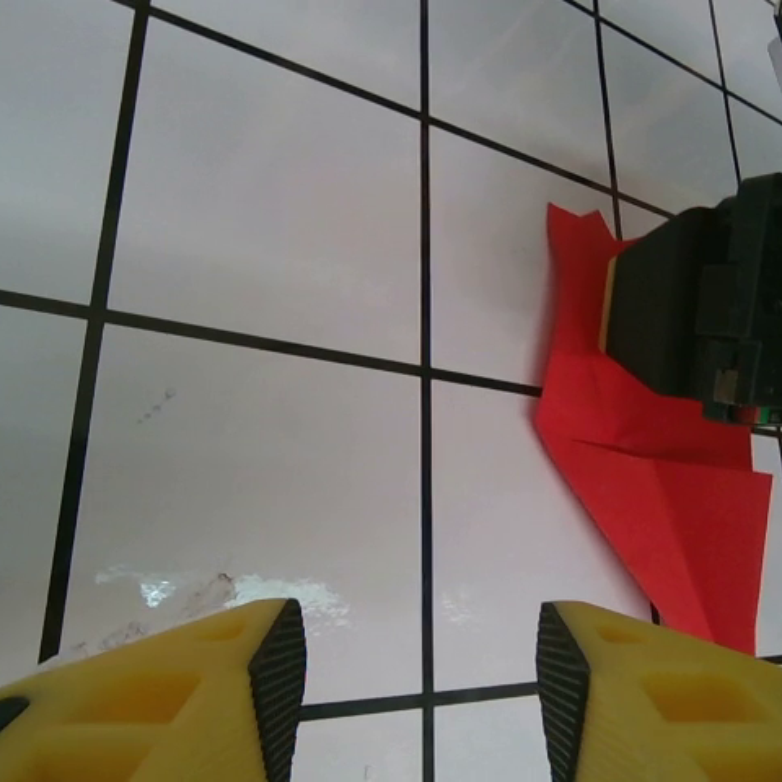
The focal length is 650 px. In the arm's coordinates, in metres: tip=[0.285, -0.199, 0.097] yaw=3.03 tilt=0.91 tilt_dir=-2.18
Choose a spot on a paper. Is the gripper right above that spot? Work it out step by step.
Paper: at (660, 489)
Going straight down, the gripper lands at: (239, 613)
Gap right in the image ≈ 0.160 m
Gap up in the image ≈ 0.045 m
Image right, in the arm's axes = (cos(yaw), sin(yaw)) = (cos(3.03), sin(3.03)) = (-0.994, 0.111)
Image up, in the arm's axes = (-sin(yaw), cos(yaw)) = (-0.111, -0.994)
Move = gap right · image right + gap up · image up = 0.160 · (-0.994, 0.111) + 0.045 · (-0.111, -0.994) = (-0.164, -0.027) m
Goal = tip + move = (0.285, -0.199) + (-0.164, -0.027) = (0.121, -0.226) m
Distance to move = √((-0.164)² + (-0.027)²) = 0.166 m
Lined up (within 0.02 m)? 0.166 ≥ 0.02, so no
